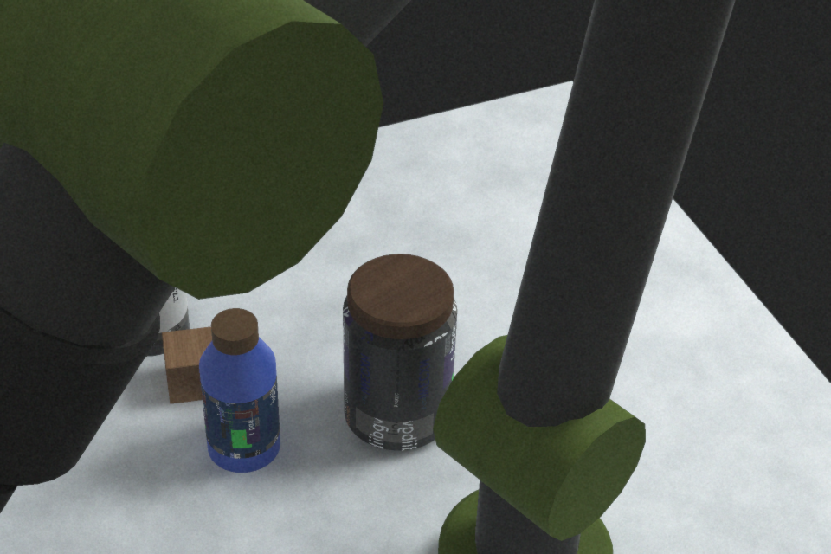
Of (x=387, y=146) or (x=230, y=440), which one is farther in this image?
(x=387, y=146)

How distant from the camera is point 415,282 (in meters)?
1.01

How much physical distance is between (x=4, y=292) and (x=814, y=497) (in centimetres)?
73.5

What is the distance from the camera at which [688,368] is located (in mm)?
1128

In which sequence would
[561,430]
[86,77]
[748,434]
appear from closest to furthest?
1. [86,77]
2. [561,430]
3. [748,434]

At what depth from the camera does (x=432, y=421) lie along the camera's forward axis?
1.05 meters

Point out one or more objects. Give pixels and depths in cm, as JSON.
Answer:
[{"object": "cube", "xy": [184, 362], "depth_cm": 107.0}, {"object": "jar", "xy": [397, 350], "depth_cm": 98.9}]

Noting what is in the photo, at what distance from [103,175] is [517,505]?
1.707 ft

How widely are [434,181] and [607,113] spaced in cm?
54.1

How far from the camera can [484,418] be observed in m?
0.87

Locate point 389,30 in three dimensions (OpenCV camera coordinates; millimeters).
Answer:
(-52, -481, 3002)

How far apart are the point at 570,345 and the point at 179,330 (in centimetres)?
39.9

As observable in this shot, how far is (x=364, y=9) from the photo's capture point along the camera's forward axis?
1.453 ft

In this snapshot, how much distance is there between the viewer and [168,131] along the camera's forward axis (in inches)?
14.84

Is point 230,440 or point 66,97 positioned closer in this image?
point 66,97

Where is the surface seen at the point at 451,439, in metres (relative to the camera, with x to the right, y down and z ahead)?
(0.021, 0.094, 0.886)

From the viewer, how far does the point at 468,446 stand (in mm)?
877

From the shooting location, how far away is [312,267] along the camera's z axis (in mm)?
1200
